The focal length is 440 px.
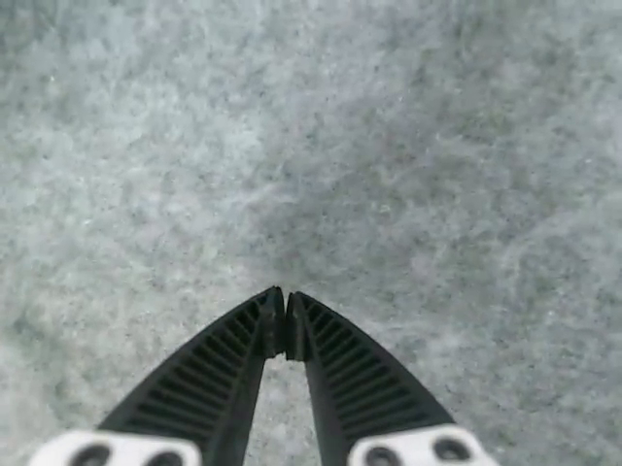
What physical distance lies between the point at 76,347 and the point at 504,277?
4.98 inches

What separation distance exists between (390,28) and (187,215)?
75mm

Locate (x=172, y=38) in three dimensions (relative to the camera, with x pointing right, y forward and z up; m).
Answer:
(-0.036, 0.119, 0.051)

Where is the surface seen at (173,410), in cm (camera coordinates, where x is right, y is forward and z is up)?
(-2.5, 8.5, -3.5)

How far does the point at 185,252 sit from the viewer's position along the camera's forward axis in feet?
0.41

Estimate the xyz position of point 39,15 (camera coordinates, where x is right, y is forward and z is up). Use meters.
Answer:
(-0.072, 0.120, 0.058)

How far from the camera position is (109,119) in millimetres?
123

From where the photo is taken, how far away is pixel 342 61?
11.9cm

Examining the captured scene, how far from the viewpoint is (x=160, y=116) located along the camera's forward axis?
12.2 centimetres

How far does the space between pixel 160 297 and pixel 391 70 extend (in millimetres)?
91

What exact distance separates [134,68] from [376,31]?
6.6cm

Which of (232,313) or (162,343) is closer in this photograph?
(232,313)

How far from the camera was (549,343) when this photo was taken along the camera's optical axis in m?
0.13

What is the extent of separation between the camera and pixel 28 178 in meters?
0.12

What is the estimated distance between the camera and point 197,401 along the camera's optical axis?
87 mm

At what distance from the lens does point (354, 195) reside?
0.405ft

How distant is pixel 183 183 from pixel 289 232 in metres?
0.03

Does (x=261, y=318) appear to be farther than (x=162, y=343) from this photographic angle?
No

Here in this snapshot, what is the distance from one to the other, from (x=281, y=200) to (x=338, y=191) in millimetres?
16

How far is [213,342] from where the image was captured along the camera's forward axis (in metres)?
0.10
